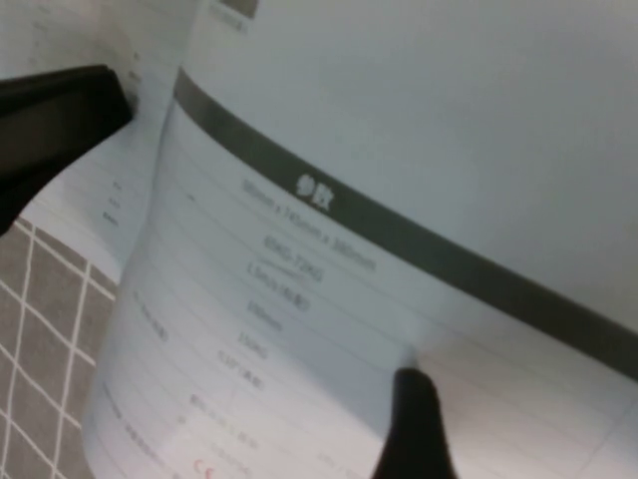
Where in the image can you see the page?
(399, 200)

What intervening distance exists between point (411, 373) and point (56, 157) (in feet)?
0.539

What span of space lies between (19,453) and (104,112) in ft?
0.760

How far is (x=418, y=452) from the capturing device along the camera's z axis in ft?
0.286

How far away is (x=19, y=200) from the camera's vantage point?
21.4cm

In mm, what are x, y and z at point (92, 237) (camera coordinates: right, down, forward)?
(-98, -7, 265)

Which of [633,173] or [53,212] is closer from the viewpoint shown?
[633,173]

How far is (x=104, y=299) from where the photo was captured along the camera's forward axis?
0.951 feet

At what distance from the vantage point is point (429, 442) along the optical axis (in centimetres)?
9.0

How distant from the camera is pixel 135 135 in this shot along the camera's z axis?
0.775ft

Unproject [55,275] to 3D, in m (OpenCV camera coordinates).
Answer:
(-0.135, 0.012, 0.314)

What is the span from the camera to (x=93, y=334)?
297 millimetres

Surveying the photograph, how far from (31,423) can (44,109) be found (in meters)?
0.205

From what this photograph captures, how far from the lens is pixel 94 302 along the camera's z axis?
295mm

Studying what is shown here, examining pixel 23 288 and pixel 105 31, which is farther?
pixel 23 288

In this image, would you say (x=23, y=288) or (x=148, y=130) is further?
(x=23, y=288)

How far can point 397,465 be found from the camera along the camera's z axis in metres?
0.084
